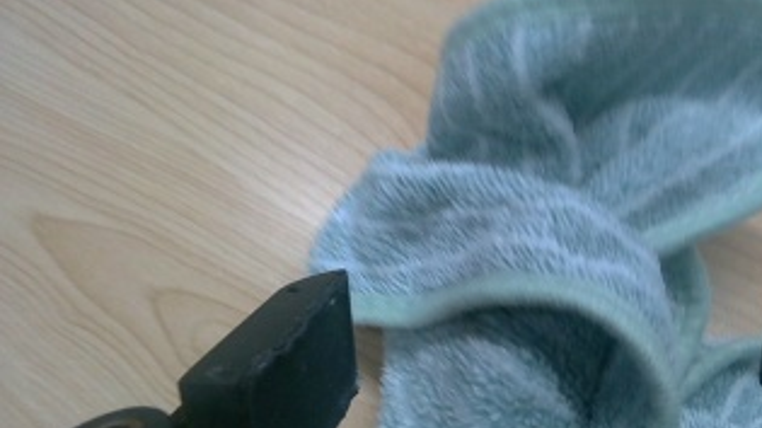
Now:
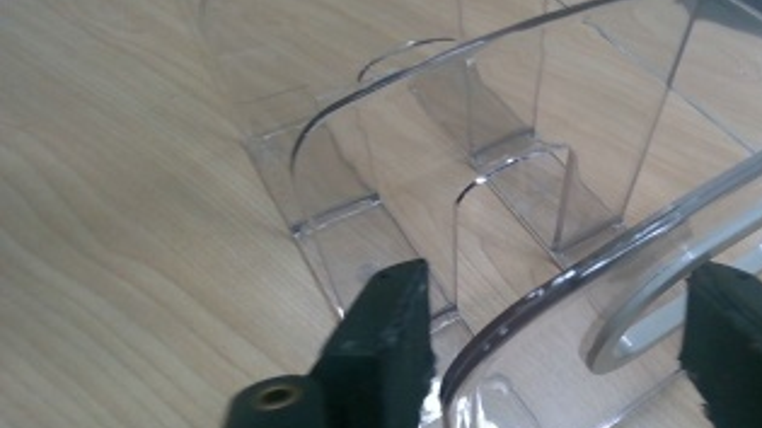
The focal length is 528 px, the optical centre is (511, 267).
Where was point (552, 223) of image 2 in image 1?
out of view
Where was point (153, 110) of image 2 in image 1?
out of view
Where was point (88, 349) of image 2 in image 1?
out of view
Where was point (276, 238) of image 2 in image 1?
out of view
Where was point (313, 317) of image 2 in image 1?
out of view
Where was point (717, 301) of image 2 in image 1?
on the gripper
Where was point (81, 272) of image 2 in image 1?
out of view
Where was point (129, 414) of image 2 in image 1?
out of view
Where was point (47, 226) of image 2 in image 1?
out of view
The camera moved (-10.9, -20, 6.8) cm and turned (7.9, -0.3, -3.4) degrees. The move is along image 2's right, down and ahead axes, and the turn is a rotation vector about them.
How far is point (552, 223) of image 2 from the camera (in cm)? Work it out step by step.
In image 1: out of view, so can't triangulate
Depth by eye: about 26.6 cm
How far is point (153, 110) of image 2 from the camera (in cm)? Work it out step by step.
In image 1: out of view, so can't triangulate
Depth by eye: about 30.3 cm
